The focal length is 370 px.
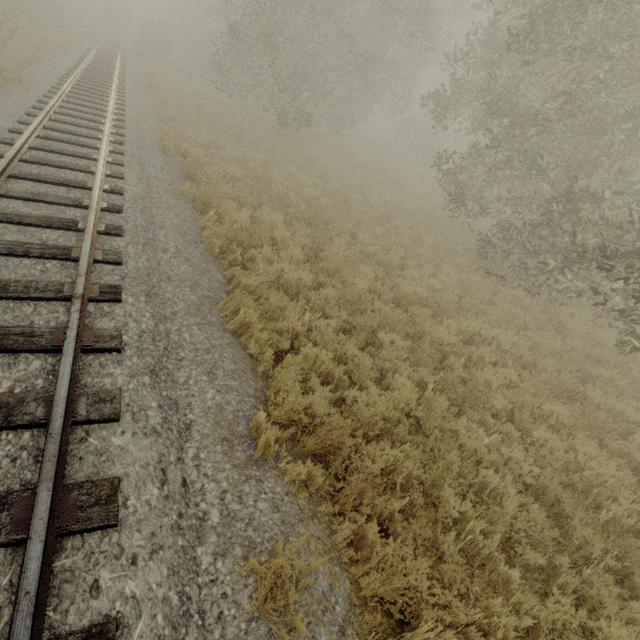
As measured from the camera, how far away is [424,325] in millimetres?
7413

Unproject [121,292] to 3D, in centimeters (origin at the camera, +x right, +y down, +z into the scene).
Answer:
(-272, -37, 490)

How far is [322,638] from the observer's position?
2.76 meters

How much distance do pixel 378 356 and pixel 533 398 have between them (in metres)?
2.91

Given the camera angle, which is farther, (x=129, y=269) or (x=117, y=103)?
(x=117, y=103)

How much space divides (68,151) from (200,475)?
895 cm

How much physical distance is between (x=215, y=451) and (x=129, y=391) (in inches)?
43.1

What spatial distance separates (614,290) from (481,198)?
8.33 metres

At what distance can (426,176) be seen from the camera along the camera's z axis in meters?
25.8

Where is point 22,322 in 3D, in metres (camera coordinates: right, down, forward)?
(-3.36, 0.03, 4.00)

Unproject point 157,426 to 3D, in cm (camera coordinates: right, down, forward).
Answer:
(-162, 105, 356)

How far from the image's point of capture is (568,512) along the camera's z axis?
4815mm

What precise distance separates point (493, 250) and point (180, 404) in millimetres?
12878

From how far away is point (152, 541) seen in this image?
2.74 meters

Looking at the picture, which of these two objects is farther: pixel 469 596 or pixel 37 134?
pixel 37 134

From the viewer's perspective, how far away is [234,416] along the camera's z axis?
13.5 ft

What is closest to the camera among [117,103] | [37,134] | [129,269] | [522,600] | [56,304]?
[522,600]

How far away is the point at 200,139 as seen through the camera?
15.0 meters

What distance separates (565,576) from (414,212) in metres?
13.6

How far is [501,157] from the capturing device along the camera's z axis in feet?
36.6

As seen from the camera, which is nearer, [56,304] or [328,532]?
[328,532]

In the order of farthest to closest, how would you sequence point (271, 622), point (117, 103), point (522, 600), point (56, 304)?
point (117, 103) > point (56, 304) > point (522, 600) > point (271, 622)
